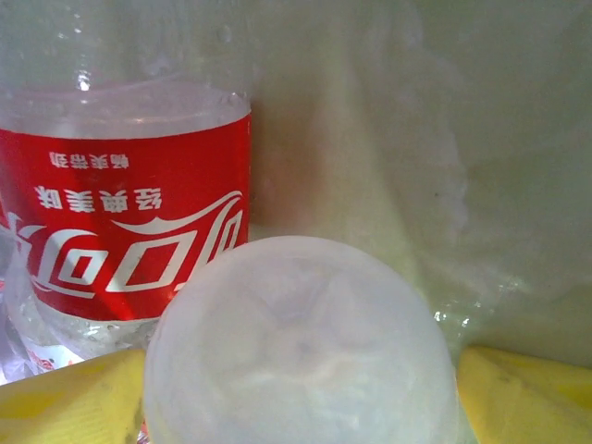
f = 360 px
Prompt: How far is the surface at 479,275 from where the picture was taken?
a) 0.08m
b) 0.12m
c) 0.18m
d) 0.27m
Response: a

Prompt: How far is the red-labelled bottle at 129,236 from where the picture was taken?
a) 0.05m
b) 0.07m
Response: b

Prompt: How far is the surface at 505,266 from where the picture was taken?
a) 0.04m
b) 0.02m
c) 0.07m
Response: c

Prompt: How far is the surface at 520,281 from where the picture was taken?
a) 0.16m
b) 0.07m
Response: b

Prompt: How far is the surface at 99,277 from where the picture was taken?
a) 0.08m
b) 0.13m
Response: a

Prompt: How far is the surface at 422,33 from where the picture was taken?
a) 0.03m
b) 0.02m
c) 0.07m
d) 0.05m
Response: c

